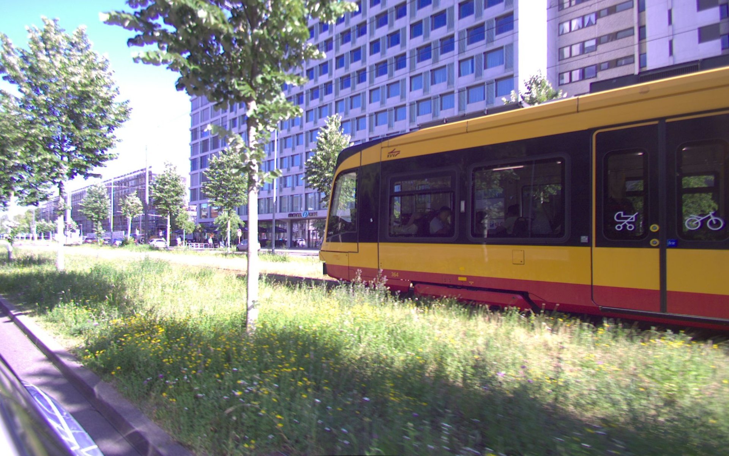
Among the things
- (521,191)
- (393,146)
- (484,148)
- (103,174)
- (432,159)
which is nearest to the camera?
(521,191)

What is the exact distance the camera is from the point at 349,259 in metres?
8.04

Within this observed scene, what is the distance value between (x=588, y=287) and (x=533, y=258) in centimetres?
78

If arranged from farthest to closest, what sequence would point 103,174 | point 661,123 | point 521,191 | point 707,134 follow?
point 103,174 > point 521,191 > point 661,123 > point 707,134

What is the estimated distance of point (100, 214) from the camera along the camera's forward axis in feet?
150

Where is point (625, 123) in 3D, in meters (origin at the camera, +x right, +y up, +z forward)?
(3.52, 1.33, 5.01)

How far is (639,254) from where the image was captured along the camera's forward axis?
4813 mm

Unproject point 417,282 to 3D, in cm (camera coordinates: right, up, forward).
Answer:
(108, -99, 694)

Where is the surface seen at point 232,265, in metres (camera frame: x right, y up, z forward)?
(-5.68, -1.67, 17.00)

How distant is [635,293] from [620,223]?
0.89m

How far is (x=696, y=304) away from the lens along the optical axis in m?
4.49

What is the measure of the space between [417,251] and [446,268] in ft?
2.07

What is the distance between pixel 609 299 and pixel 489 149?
9.01 feet

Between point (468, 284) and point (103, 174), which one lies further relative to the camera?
point (103, 174)

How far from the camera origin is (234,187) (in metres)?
25.7

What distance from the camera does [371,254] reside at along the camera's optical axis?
7.64m

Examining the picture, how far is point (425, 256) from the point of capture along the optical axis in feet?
22.4

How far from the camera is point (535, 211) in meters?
5.71

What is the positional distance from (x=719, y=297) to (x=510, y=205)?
261 cm

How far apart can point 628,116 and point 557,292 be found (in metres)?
2.46

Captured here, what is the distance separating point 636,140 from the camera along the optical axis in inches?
193

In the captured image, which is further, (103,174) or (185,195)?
(185,195)

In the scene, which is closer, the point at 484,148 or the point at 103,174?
the point at 484,148
